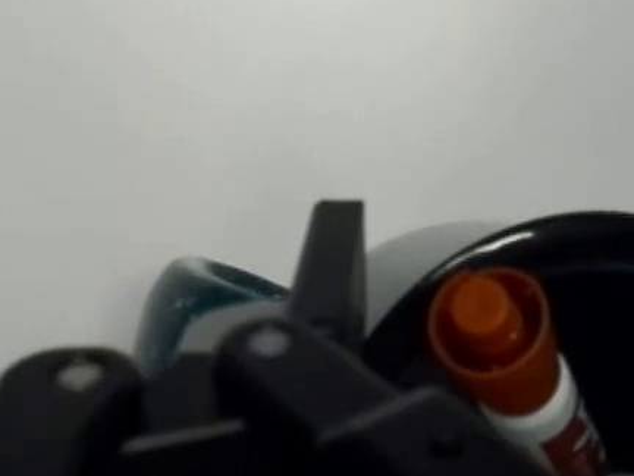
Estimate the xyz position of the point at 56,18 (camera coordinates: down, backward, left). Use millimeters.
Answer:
(-51, -252, 60)

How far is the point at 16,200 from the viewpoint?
253mm

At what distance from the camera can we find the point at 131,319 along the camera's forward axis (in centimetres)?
25.7

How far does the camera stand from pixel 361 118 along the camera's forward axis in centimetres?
26.1

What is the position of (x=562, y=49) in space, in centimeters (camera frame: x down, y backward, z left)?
(-4.8, -26.5, -6.2)

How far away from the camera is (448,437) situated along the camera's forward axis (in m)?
0.095

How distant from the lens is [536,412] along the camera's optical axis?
0.172 metres

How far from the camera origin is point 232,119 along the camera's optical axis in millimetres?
257

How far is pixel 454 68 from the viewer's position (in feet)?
0.861

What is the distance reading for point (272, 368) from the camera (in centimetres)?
11.5

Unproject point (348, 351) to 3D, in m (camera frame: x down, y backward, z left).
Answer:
(0.013, -0.131, -0.004)

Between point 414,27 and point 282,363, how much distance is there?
0.161 metres

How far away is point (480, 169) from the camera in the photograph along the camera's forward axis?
0.264 meters
